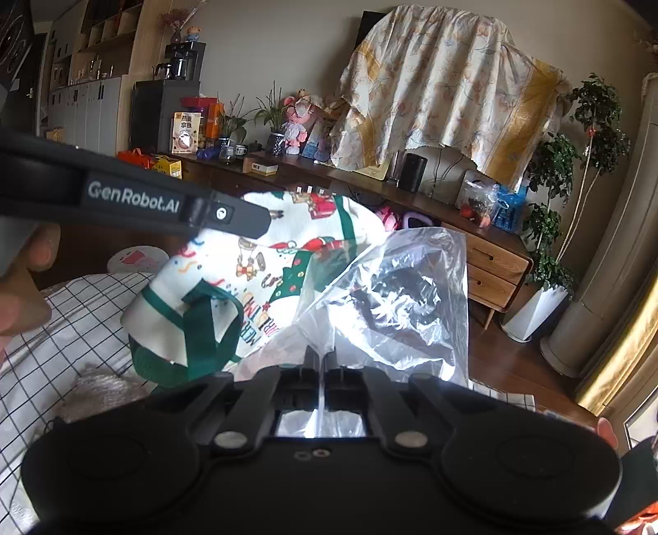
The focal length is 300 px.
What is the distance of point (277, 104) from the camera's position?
1812 mm

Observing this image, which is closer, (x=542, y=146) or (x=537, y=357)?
(x=542, y=146)

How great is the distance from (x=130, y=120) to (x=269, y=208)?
298.4 cm

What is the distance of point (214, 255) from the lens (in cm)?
15.6

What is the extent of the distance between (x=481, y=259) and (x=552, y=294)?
464 millimetres

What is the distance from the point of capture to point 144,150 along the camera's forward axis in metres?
2.033

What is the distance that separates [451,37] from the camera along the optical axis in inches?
44.77

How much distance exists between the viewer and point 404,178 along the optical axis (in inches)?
64.58

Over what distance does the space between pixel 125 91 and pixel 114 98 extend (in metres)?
0.153

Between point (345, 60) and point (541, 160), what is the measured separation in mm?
1255

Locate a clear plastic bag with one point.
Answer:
[391,296]

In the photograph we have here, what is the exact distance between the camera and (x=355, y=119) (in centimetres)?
152.4

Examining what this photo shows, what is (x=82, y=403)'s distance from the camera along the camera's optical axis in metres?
0.285

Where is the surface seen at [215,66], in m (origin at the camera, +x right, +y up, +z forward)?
(-0.835, 1.673, 1.862)

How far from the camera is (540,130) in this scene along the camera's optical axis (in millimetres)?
1136

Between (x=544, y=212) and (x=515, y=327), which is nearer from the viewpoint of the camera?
(x=544, y=212)

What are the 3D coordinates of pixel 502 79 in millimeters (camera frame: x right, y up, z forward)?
(946, 1055, 1143)

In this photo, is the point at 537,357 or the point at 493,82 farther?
the point at 537,357
